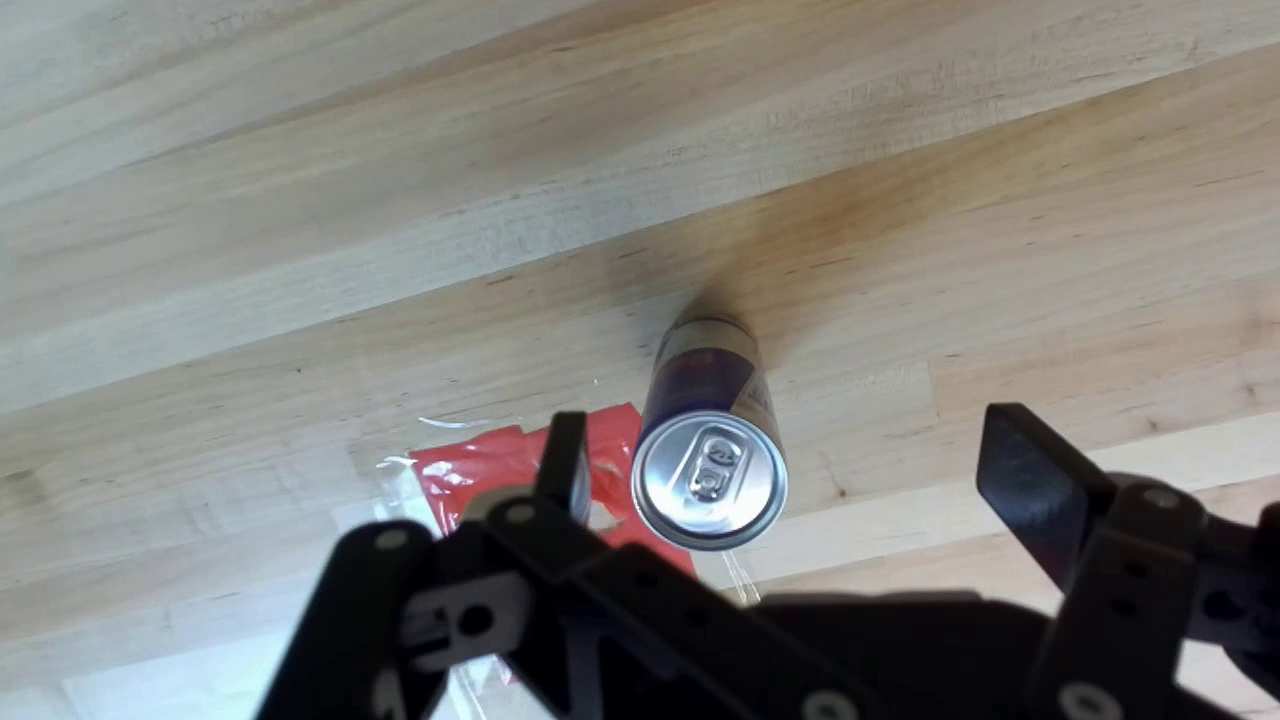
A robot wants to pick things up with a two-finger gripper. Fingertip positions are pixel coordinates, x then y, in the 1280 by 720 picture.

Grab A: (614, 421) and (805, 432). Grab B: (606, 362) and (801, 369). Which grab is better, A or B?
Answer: A

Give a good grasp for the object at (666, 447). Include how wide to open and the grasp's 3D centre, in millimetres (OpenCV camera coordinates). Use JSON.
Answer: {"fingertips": [[608, 444], [809, 445]], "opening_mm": 73, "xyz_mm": [22, 34, 268]}

